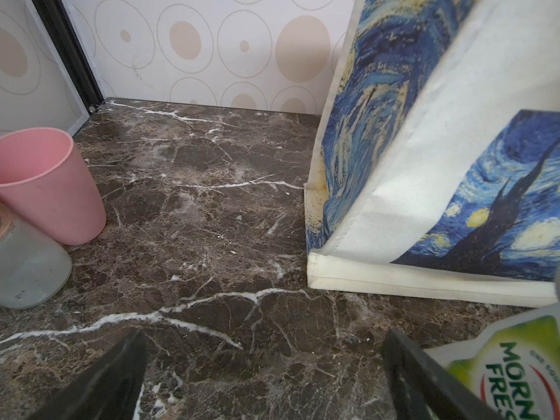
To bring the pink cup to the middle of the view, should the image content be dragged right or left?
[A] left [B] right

[B] right

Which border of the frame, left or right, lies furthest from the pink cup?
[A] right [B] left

[A] right

